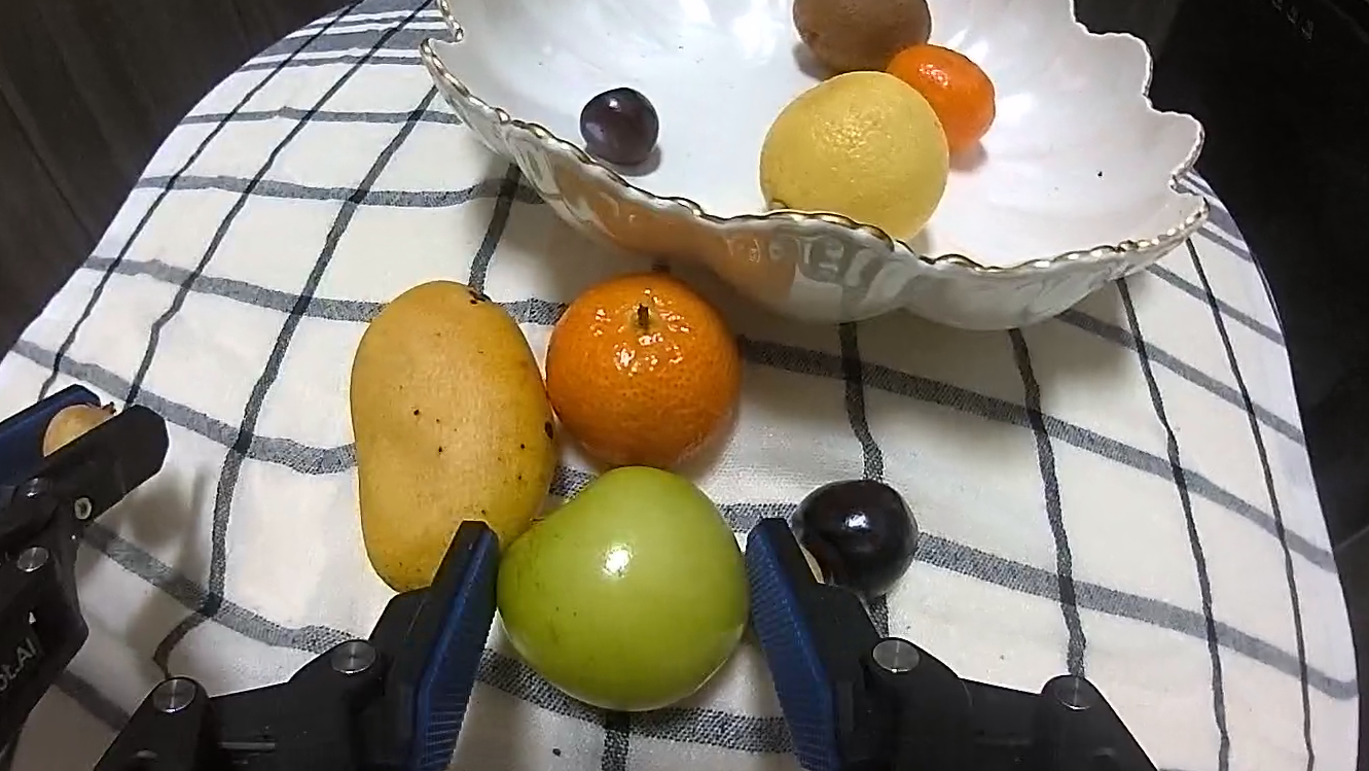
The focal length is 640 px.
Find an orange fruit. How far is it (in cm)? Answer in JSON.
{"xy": [643, 373], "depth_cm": 14.0}
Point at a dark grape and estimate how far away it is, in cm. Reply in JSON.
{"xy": [620, 123], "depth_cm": 20.0}
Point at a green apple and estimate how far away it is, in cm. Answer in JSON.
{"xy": [625, 592], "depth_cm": 10.0}
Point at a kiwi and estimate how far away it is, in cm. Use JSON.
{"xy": [860, 10], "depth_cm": 22.0}
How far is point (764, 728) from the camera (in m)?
0.123
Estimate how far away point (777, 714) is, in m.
0.125
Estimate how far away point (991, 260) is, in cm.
18.7
